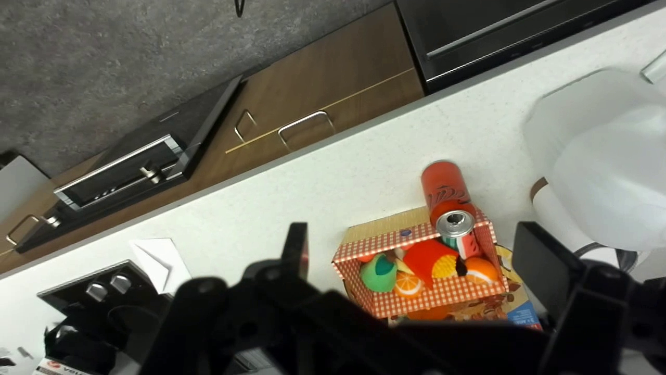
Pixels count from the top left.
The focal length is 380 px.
How far back from the lens is the spot at column 45, row 168? Use metres. -> 1.917 m.
Find out if the spot at column 423, row 136 is farther than 0.97 m from the camera -> Nope.
How far does the spot at column 603, row 79 lie from the point of view of this shot? Use metres. -> 0.517 m.
